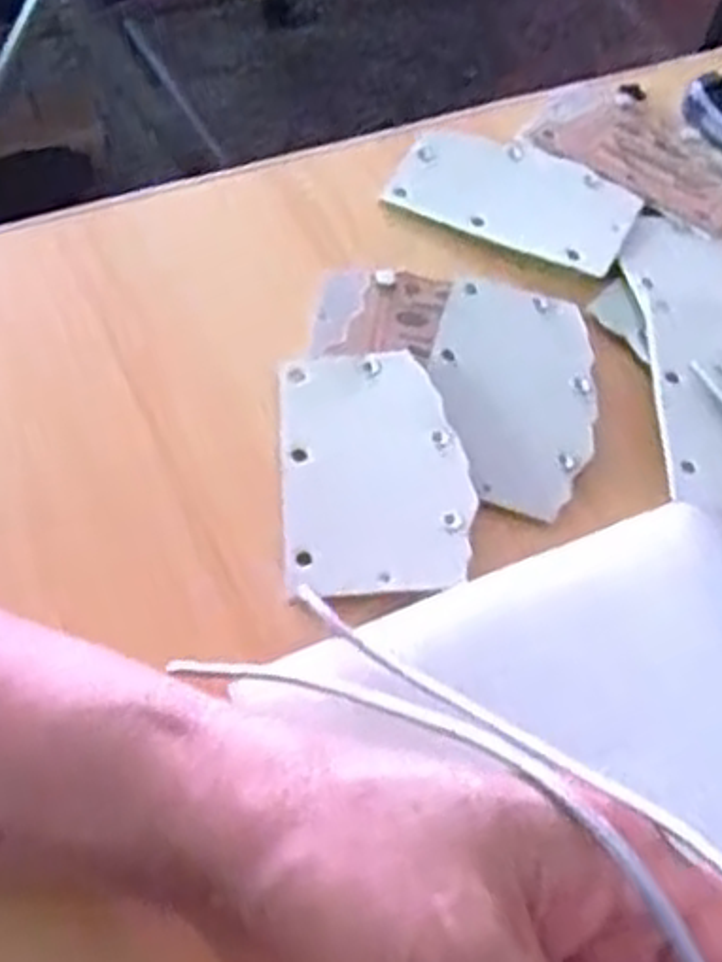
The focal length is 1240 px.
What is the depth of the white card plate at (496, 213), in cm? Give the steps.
Endpoints: (404, 156), (627, 238)
Actual size ~ 8.7 cm
Size in pixels = sqrt((627 - 404)**2 + (238 - 156)**2) = 238 px
Distance from the camera = focal length * actual size / size in pixels = 1240 * 8.7 / 238 = 45.3 cm
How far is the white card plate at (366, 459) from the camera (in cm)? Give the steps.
Endpoints: (378, 353), (378, 595)
Actual size ~ 7.3 cm
Size in pixels = 595 - 353 = 242 px
Distance from the camera = focal length * actual size / size in pixels = 1240 * 7.3 / 242 = 37.4 cm
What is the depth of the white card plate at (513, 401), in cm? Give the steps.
Endpoints: (511, 286), (511, 513)
Actual size ~ 7.2 cm
Size in pixels = 513 - 286 = 227 px
Distance from the camera = focal length * actual size / size in pixels = 1240 * 7.2 / 227 = 39.3 cm
